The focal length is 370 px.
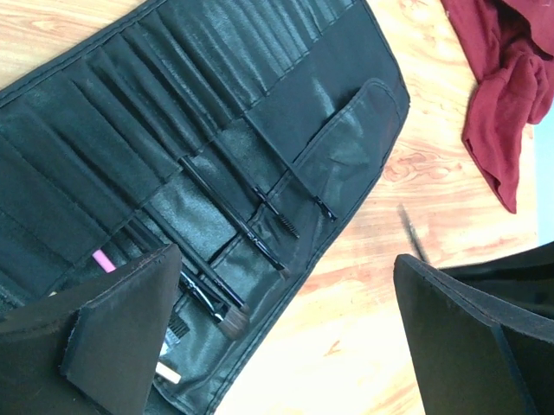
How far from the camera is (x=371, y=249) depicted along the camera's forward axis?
1.206ft

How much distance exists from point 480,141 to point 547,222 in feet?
0.964

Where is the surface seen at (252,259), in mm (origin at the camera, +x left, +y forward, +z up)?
(18, 277, -39)

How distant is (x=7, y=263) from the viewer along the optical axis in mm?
190

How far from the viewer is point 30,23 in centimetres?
20.3

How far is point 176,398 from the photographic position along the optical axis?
238mm

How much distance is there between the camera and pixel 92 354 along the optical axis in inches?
3.32

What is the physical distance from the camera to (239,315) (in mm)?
264

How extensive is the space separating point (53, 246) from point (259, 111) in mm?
162

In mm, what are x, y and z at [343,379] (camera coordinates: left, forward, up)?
(-61, 340, -159)

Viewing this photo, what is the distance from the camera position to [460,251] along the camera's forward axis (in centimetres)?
47.2

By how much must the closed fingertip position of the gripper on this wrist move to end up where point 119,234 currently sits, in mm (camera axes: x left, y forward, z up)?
(96, 73, 4)

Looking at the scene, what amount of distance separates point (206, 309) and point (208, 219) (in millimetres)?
62

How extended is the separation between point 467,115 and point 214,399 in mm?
454

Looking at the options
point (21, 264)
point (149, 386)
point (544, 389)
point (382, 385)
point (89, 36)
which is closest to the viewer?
point (544, 389)

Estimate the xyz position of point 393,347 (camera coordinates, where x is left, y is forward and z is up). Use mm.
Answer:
(-122, 386, -147)

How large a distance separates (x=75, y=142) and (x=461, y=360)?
212mm

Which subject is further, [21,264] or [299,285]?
[299,285]

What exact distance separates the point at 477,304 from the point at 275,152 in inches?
8.49

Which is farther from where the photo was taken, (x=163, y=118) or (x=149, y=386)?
(x=163, y=118)

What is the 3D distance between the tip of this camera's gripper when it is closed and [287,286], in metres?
0.154

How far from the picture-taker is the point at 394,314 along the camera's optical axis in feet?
1.268

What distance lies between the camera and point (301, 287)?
31.3 centimetres

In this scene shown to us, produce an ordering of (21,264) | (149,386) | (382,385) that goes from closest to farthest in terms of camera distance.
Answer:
1. (149,386)
2. (21,264)
3. (382,385)

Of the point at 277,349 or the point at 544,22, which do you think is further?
the point at 544,22

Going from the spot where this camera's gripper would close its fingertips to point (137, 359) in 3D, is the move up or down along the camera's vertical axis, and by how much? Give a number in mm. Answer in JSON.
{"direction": "down", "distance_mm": 24}

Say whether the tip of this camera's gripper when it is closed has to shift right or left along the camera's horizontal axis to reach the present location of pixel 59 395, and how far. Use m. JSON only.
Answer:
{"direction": "left", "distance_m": 0.046}
